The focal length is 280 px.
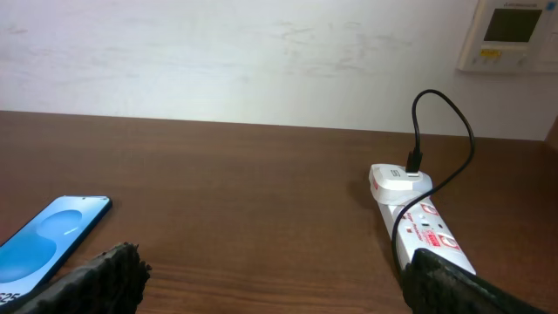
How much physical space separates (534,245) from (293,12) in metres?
0.503

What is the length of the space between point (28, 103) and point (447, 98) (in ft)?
2.946

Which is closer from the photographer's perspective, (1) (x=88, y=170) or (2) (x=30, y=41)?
(1) (x=88, y=170)

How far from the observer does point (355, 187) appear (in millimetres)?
434

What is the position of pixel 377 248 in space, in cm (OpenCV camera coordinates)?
(11.7, 10.7, 32.7)

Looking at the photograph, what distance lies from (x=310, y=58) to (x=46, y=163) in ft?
1.638

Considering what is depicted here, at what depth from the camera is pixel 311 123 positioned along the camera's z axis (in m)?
0.624

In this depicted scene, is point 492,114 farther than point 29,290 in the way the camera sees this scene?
Yes

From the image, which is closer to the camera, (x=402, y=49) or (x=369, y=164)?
(x=369, y=164)

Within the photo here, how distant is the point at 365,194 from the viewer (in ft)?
1.369

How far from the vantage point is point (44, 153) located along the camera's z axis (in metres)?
0.485

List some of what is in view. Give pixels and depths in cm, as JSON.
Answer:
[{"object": "thermostat panel", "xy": [510, 33], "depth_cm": 51.0}]

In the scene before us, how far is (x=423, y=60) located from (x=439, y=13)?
8.4 cm

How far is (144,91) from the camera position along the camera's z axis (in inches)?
23.89

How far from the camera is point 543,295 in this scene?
281mm

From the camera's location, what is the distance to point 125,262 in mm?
84

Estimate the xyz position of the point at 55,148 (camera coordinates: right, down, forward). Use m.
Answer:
(-0.396, -0.013, 0.501)

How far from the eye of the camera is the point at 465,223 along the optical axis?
370mm
